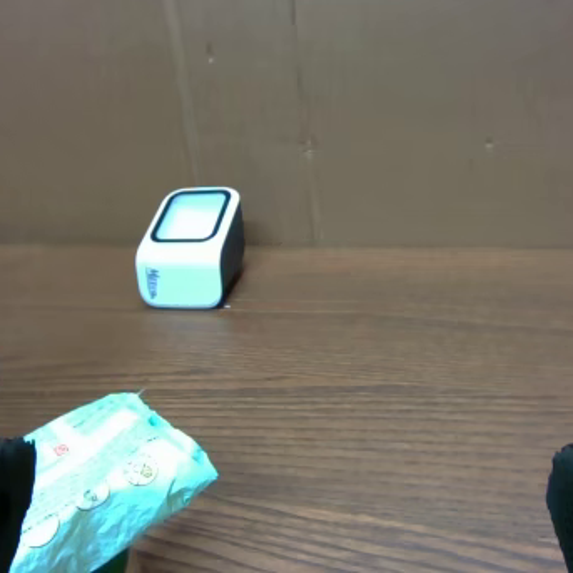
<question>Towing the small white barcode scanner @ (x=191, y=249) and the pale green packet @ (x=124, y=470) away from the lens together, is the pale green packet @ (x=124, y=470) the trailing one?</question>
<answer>Yes</answer>
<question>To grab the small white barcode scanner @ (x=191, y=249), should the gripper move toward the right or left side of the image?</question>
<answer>Left</answer>
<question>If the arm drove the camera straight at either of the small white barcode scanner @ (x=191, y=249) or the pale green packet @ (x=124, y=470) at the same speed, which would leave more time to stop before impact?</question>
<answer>The small white barcode scanner</answer>
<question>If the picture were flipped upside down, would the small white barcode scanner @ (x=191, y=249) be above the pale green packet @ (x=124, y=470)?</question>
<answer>No</answer>
